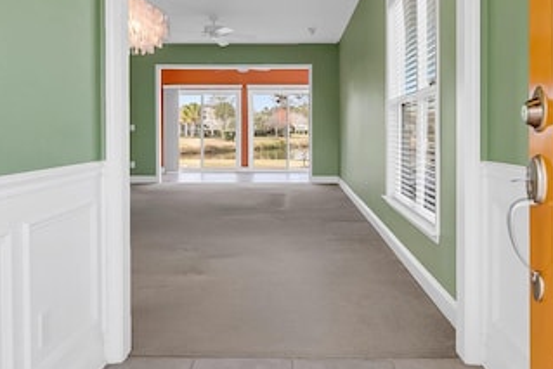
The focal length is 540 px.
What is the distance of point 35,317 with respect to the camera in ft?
6.08

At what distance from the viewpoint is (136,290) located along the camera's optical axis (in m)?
3.62

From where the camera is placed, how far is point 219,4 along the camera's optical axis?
286 inches

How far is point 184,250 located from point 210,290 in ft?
4.09

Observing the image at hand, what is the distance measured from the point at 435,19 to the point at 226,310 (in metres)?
2.26

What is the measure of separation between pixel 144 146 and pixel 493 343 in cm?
955

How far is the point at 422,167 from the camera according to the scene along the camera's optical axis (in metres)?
4.12

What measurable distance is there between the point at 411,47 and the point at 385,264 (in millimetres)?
1785

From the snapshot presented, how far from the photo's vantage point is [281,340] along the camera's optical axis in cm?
276

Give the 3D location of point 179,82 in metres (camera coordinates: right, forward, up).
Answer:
(-2.36, 13.09, 2.52)

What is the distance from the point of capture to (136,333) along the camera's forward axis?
287 centimetres

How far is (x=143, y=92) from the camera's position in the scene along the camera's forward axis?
11.0m

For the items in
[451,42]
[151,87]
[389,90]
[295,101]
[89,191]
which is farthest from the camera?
[295,101]

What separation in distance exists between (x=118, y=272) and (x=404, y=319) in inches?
61.4

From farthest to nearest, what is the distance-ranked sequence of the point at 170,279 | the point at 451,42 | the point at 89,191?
the point at 170,279
the point at 451,42
the point at 89,191

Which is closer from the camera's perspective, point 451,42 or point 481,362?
point 481,362

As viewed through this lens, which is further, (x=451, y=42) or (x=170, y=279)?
(x=170, y=279)

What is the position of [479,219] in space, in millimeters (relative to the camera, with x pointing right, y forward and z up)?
(913, 2435, -151)

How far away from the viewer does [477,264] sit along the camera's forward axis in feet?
8.12

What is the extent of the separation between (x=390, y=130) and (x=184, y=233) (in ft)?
7.66

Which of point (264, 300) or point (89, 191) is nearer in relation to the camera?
point (89, 191)

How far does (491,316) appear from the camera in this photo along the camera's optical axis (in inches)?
94.3

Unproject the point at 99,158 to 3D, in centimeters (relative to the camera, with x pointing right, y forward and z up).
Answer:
(-78, 241, 12)
